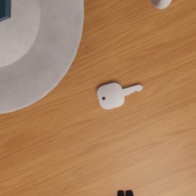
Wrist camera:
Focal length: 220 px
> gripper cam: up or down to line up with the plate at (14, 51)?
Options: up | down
up
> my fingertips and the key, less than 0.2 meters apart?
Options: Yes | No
Yes
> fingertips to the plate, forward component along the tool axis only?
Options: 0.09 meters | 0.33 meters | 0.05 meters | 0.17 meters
0.09 meters
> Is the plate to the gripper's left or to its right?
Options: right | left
left
